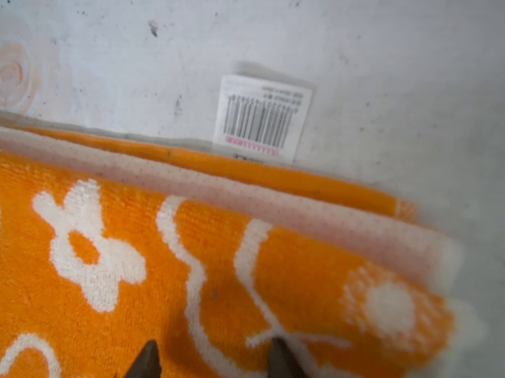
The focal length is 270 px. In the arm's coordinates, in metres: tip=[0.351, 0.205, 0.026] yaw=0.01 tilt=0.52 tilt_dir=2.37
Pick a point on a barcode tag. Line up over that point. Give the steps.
Barcode tag: pixel (262, 118)
Where the gripper would land: (211, 354)
Error right in the picture ≈ 0.014 m
Error up in the picture ≈ 0.077 m
Picture right, in the arm's axes = (cos(yaw), sin(yaw)) = (cos(0.01), sin(0.01)) = (1.000, 0.010)
Picture up, in the arm's axes = (-sin(yaw), cos(yaw)) = (-0.010, 1.000)
Move = error right × picture right + error up × picture up = 0.014 × (1.000, 0.010) + 0.077 × (-0.010, 1.000) = (0.013, 0.077) m
New position = tip + move = (0.351, 0.205) + (0.013, 0.077) = (0.364, 0.282) m
Length of the move = √(0.013² + 0.077²) = 0.078 m
Already lined up (within 0.02 m)? 0.078 ≥ 0.02, so no
